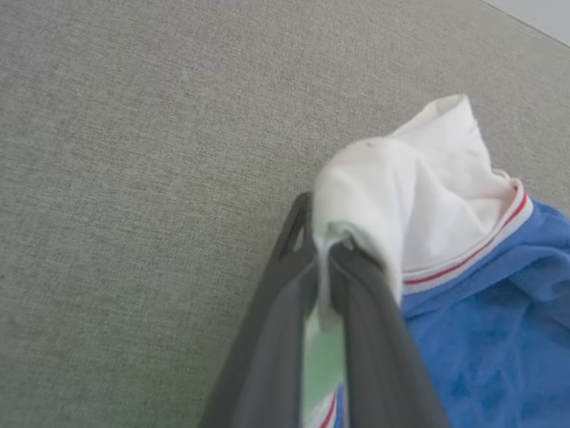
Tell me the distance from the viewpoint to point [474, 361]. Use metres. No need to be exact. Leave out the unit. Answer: 0.17
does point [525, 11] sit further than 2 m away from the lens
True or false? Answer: False
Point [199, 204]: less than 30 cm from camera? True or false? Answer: True
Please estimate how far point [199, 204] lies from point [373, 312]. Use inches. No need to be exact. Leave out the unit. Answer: 4
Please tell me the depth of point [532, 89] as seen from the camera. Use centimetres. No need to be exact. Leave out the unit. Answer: 27
